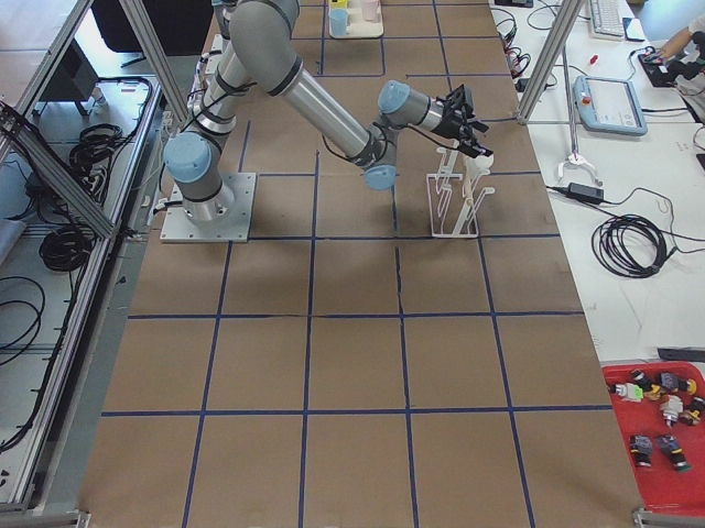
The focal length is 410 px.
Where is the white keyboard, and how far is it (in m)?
(607, 23), 1.764 m
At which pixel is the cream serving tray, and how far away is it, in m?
(359, 26), 1.687 m
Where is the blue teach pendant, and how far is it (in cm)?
(599, 103), 151.9 cm
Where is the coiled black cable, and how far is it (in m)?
(608, 245), 1.241 m
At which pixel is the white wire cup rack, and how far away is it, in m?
(452, 213), 1.212 m
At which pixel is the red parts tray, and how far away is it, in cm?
(660, 405), 99.8 cm
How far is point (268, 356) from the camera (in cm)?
100.9
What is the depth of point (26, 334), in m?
1.720
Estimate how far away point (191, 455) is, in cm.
90.1
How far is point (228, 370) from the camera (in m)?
0.995
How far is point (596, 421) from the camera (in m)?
0.928
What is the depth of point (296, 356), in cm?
100.8
